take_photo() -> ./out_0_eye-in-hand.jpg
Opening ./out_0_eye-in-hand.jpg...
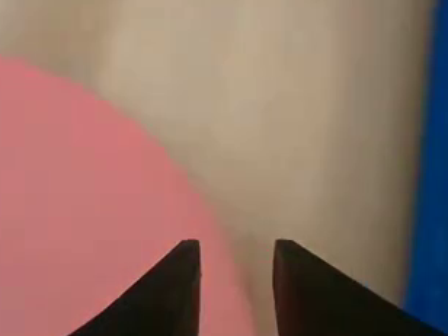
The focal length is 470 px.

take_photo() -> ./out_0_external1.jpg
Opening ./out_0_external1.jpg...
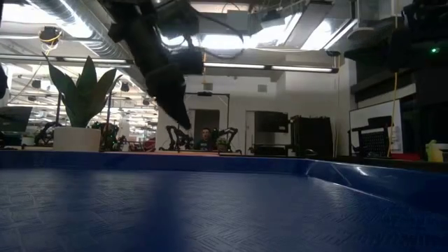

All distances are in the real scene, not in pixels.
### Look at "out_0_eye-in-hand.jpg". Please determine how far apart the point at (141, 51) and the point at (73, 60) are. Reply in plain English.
approx 0.028 metres

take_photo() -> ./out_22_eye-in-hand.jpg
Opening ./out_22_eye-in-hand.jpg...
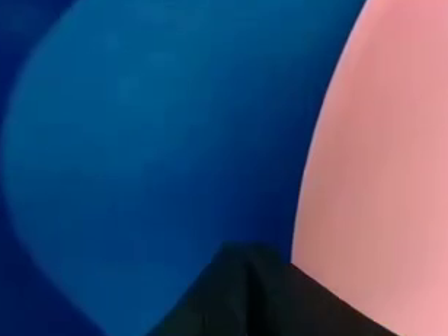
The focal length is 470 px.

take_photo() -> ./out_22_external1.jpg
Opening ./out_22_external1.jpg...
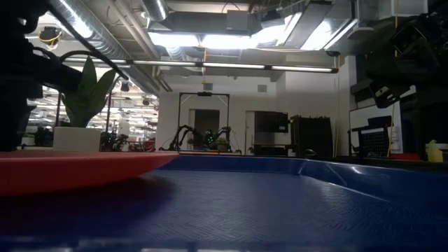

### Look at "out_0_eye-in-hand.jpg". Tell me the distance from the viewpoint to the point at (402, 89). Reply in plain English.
Approximately 0.184 metres.

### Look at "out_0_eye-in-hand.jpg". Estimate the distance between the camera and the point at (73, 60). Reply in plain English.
That's 0.190 metres.

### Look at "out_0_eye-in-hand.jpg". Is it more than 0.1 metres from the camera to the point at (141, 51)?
yes

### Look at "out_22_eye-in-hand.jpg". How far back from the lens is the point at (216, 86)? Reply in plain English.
Maybe 0.114 metres.

